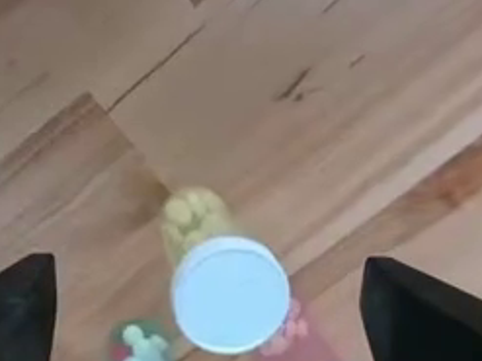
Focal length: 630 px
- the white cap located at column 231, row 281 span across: 2.7 cm
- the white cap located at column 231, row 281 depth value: 14.5 cm
